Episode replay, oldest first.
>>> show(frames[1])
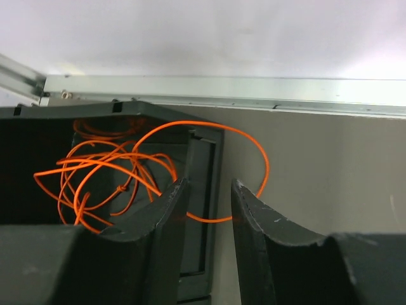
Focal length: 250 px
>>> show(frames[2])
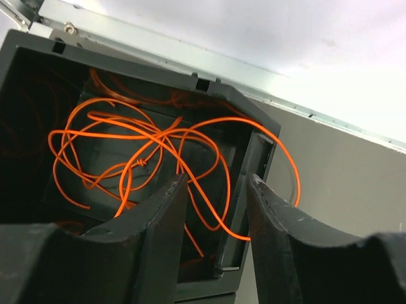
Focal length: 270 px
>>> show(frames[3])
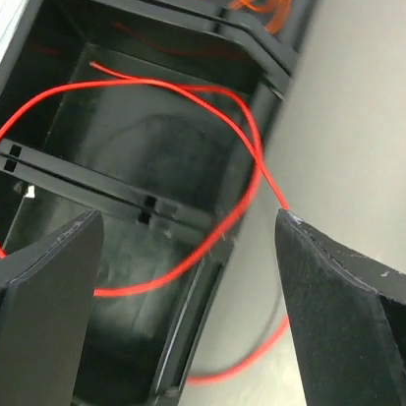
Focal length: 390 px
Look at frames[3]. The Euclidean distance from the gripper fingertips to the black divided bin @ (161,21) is 14.5 cm.
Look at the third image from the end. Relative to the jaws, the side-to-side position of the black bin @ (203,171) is 0.3 cm left.
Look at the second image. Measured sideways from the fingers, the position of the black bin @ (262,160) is 3.3 cm right.
